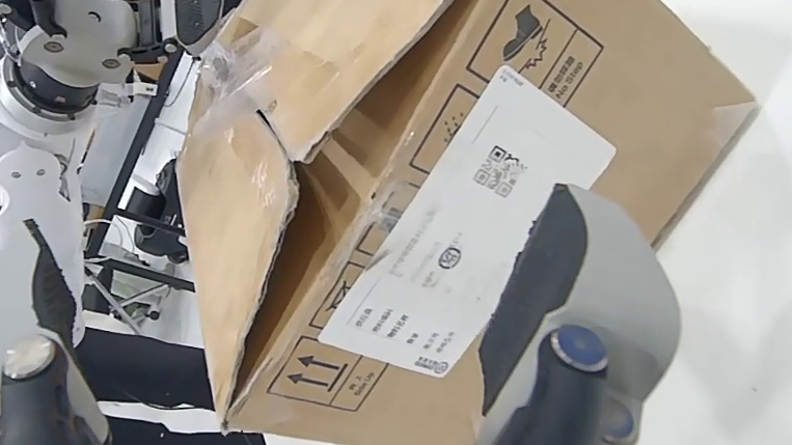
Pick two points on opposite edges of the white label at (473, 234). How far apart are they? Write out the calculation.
True size ≈ 13.2 cm
Opposite edges: (386, 362), (561, 106)
Size in the image = √((561 − 386)² + (362 − 106)²) = 310 px
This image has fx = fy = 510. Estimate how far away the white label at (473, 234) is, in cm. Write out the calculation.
Distance = focal length × true size / size in the image = 510 × 13.2 / 310 = 21.7 cm
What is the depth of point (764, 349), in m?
0.19
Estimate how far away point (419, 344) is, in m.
0.23
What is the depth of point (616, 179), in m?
0.22
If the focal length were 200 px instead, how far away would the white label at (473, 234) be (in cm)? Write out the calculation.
Distance = focal length × true size / size in the image = 200 × 13.2 / 310 = 8.5 cm
